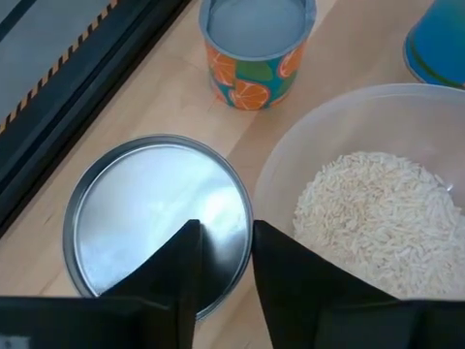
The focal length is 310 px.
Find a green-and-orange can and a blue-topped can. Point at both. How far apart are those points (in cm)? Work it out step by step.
Green-and-orange can: pixel (256, 30), depth ≈ 17.5 cm
Blue-topped can: pixel (454, 40), depth ≈ 17.8 cm
Offset in the image plane ≈ 11.5 cm
Depth offset = 17.8 - 17.5 = 0.3 cm
Straight-line distance = √(offset in the image plane² + depth offset²) = √(11.5² + 0.3²) = 11.5 cm
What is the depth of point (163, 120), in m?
0.22
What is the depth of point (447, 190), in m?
0.18
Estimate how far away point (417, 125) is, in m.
0.18
